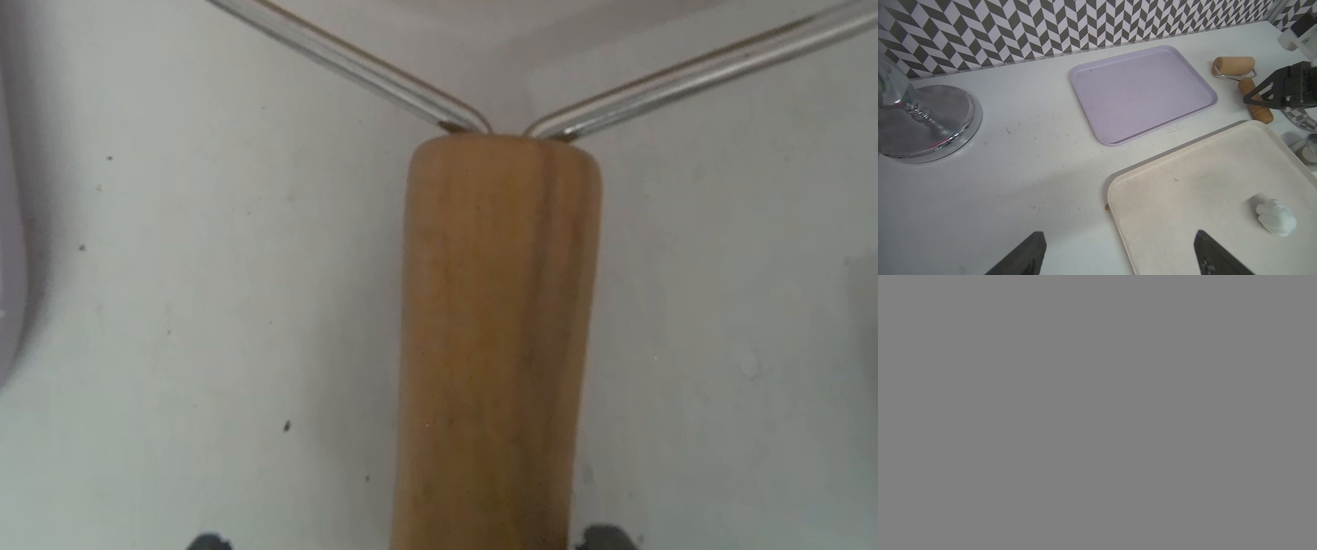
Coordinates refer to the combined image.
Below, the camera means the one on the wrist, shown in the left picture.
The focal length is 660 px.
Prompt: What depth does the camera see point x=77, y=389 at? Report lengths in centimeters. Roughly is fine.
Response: 13 centimeters

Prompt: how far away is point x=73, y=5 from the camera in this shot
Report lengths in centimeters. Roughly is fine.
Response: 13 centimeters

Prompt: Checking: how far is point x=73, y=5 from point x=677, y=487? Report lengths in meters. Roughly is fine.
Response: 0.15 meters

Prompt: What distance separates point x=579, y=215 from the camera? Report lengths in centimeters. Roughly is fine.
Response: 9 centimeters

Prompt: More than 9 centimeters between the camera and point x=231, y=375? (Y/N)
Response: Y

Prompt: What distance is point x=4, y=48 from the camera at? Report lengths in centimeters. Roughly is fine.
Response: 13 centimeters

